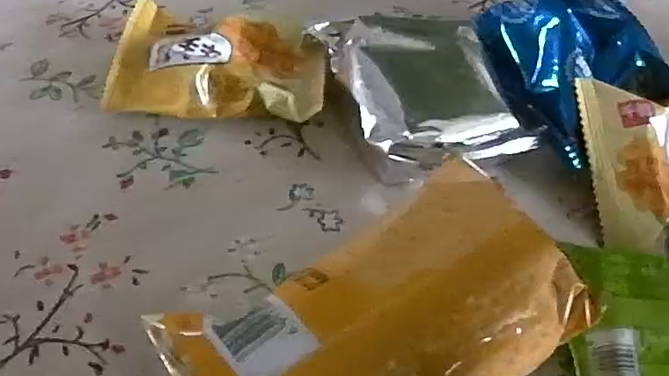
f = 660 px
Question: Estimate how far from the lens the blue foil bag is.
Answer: approx. 22.4cm

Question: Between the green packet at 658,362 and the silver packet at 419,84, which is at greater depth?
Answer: the silver packet

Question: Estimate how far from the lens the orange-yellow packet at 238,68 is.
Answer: approx. 22.9cm

